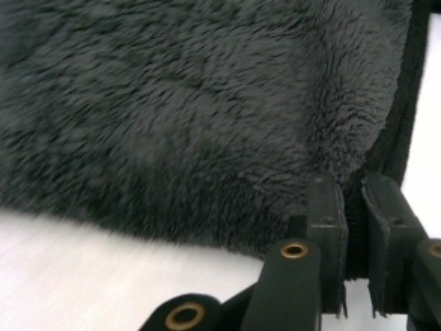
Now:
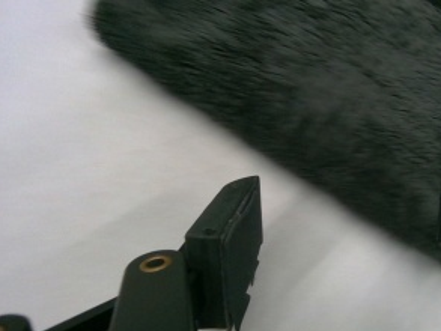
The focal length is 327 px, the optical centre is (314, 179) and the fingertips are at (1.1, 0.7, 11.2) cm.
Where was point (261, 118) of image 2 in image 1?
[84, 210]
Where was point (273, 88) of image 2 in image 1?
[82, 161]
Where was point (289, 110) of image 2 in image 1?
[111, 182]
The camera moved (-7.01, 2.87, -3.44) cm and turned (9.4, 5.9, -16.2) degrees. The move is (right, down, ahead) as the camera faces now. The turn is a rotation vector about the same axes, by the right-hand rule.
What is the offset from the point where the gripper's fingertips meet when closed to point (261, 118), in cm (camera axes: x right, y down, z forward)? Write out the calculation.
Same point in image 1: (84, 210)
Lens distortion: small
Corrected for the turn = (84, 210) rotated by (-9.4, -5.9, 16.2) degrees = (19, 192)
Disparity in x = 19 - 261 = -242 px
Pixels from centre = 19 - 314 = -295 px
Depth = (focal length * move right - pixels from centre * move ahead) / disparity = (327 * (-7.01) - (-295) * (-3.44)) / (-242) = (-2292.27 - 1014.8) / (-242) = -3307.07 / (-242) = 13.7 cm
Right of the camera = (x - centre x) * depth / focal length = (261 - 314) * 13.7 / 327 = -2.2 cm
Down from the camera = (y - centre y) * depth / focal length = (118 - 179) * 13.7 / 327 = -2.6 cm
Offset = (right, down, depth) - fingertips = (-2.2, -2.6, 13.7) - (1.1, 0.7, 11.2) = (-3.3, -3.3, 2.5) cm
Would the fingertips close on that exact spot? no
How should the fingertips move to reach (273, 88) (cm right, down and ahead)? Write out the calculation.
Same point in image 1: (82, 161)
Lens distortion: small
Corrected for the turn = (82, 161) rotated by (-9.4, -5.9, 16.2) degrees = (39, 141)
Disparity in x = 39 - 273 = -234 px
Pixels from centre = 39 - 314 = -275 px
Depth = (focal length * move right - pixels from centre * move ahead) / disparity = (327 * (-7.01) - (-275) * (-3.44)) / (-234) = (-2292.27 - 946) / (-234) = -3238.27 / (-234) = 13.8 cm
Right of the camera = (x - centre x) * depth / focal length = (273 - 314) * 13.8 / 327 = -1.7 cm
Down from the camera = (y - centre y) * depth / focal length = (88 - 179) * 13.8 / 327 = -3.8 cm
Offset = (right, down, depth) - fingertips = (-1.7, -3.8, 13.8) - (1.1, 0.7, 11.2) = (-2.8, -4.5, 2.6) cm
Would the fingertips close on that exact spot? no
